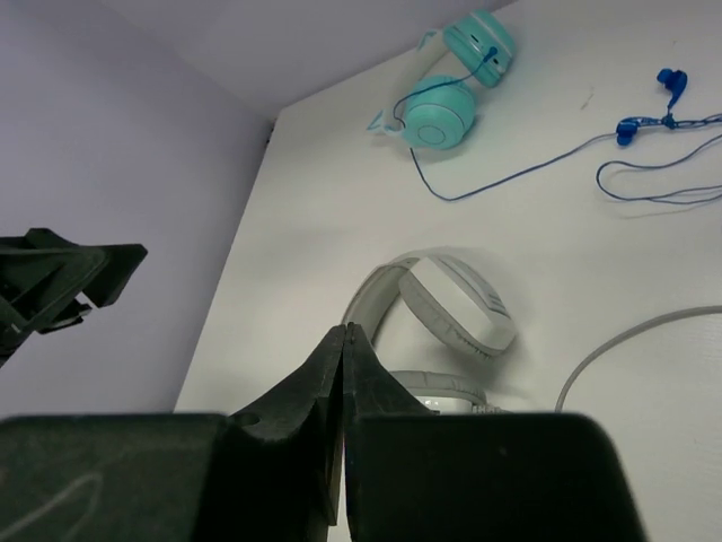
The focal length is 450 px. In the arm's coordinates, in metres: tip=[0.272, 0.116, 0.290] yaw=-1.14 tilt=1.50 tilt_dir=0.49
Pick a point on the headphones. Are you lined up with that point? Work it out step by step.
Headphones: pixel (440, 112)
Going straight down, the gripper lands at: (615, 455)
Offset right in the image ≈ -0.046 m
Offset up in the image ≈ 0.349 m
Image right, in the arm's axes = (cos(yaw), sin(yaw)) = (cos(-1.14), sin(-1.14)) = (0.418, -0.909)
Image up, in the arm's axes = (-sin(yaw), cos(yaw)) = (0.909, 0.418)
Move = offset right * image right + offset up * image up = -0.046 * (0.418, -0.909) + 0.349 * (0.909, 0.418) = (0.298, 0.188) m
Target = tip + move = (0.272, 0.116) + (0.298, 0.188) = (0.570, 0.304) m
Length of the move = sqrt(0.298^2 + 0.188^2) = 0.352 m
Lined up (within 0.02 m)? 0.352 >= 0.02, so no
